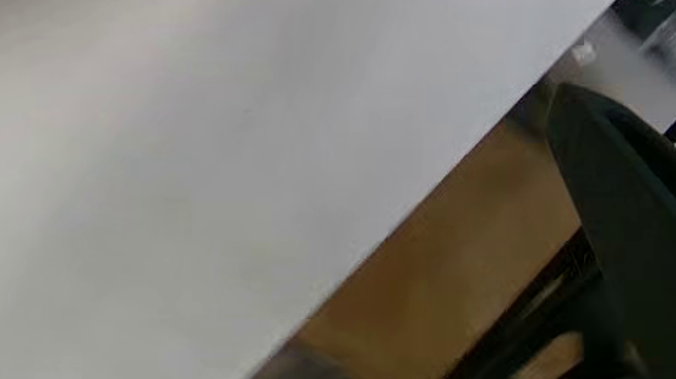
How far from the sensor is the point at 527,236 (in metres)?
0.377

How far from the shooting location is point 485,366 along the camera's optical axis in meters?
0.380

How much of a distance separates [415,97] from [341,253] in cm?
7.1

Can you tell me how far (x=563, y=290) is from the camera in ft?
1.210

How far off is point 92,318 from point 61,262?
0.099 ft

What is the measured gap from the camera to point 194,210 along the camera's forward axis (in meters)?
0.308

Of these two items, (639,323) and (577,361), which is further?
(577,361)

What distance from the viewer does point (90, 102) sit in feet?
0.922

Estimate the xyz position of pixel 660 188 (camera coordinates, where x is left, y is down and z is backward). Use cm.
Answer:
(-3.8, 0.0, -10.3)

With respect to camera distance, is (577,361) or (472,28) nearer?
(472,28)

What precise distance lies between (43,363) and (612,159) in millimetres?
287

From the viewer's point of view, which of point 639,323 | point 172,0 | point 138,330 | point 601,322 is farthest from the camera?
point 601,322

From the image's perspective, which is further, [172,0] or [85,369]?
[85,369]

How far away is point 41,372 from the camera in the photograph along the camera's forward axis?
13.18 inches

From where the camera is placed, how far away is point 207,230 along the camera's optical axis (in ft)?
1.025

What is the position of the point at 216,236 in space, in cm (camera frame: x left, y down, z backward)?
(4.9, 1.9, -31.4)

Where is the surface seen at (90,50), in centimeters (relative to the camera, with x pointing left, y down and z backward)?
(8.9, -5.0, -27.2)

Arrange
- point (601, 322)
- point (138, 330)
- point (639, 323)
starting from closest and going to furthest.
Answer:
point (639, 323)
point (138, 330)
point (601, 322)

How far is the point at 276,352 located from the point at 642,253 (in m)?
0.268

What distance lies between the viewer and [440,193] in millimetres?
336

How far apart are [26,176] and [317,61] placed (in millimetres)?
120

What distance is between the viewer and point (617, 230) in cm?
11.1
